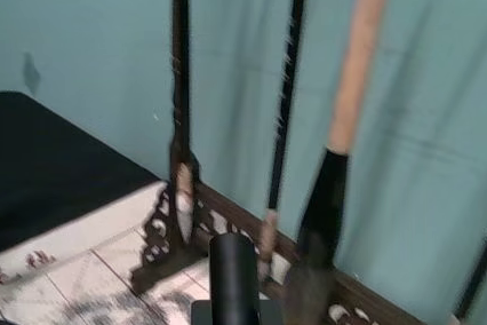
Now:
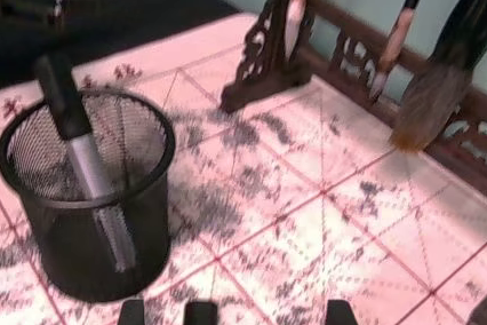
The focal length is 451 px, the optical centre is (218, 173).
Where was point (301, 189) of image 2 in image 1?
out of view
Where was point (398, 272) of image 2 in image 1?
out of view
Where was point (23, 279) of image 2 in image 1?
out of view
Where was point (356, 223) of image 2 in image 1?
out of view
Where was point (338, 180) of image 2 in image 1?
out of view
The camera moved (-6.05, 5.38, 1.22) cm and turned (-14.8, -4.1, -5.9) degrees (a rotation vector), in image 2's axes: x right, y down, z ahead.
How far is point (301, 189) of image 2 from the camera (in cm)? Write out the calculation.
In image 1: out of view, so can't triangulate
Depth by eye ~ 36.9 cm
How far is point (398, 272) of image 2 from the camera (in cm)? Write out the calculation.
In image 1: out of view, so can't triangulate
Depth by eye ~ 31.7 cm
